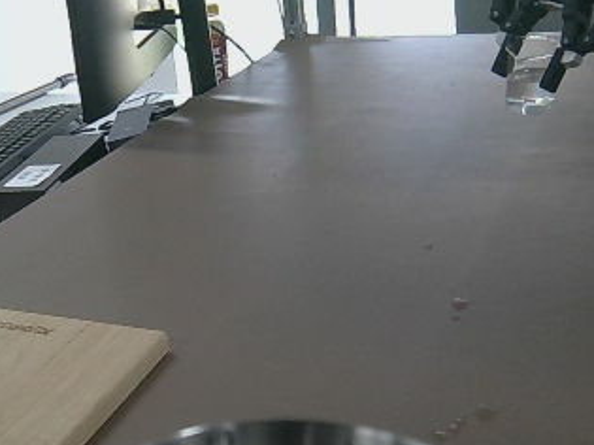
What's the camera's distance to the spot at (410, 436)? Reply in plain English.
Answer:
51.9 centimetres.
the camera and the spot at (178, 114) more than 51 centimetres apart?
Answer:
Yes.
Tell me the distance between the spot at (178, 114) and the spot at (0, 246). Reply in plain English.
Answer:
My estimate is 43.1 centimetres.
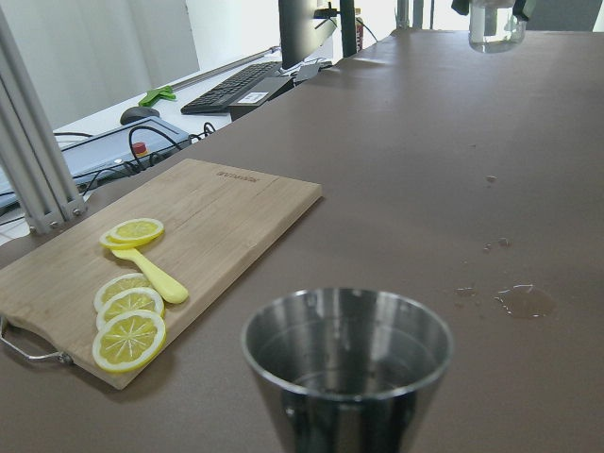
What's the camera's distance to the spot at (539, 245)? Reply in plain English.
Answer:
44.4 centimetres.
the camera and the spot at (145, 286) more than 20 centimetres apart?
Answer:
Yes.
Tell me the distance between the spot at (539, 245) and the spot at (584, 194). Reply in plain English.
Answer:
My estimate is 12.5 centimetres.
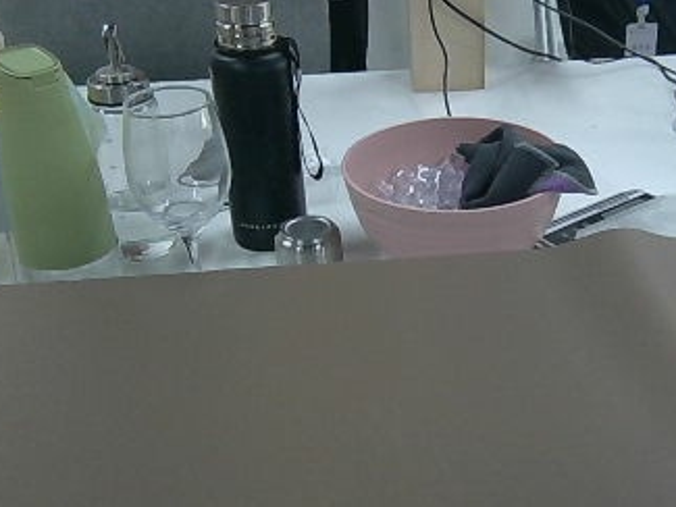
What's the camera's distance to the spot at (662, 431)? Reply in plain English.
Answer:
50.5 centimetres.
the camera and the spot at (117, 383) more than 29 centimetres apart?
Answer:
Yes.
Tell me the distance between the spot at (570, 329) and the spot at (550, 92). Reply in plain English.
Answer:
My estimate is 70.7 centimetres.
